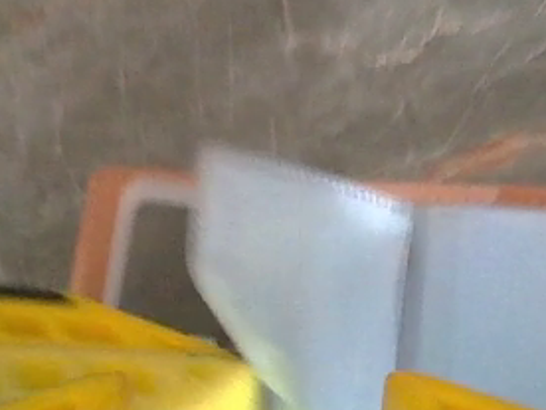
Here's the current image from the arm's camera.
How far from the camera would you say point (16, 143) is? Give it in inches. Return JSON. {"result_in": 8.8}
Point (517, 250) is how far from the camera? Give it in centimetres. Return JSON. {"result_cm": 15.6}
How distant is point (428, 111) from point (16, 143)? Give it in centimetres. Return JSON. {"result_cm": 12.0}
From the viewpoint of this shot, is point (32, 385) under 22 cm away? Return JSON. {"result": true}
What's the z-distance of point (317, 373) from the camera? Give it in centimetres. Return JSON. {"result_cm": 14.7}
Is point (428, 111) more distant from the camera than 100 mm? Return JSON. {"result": true}
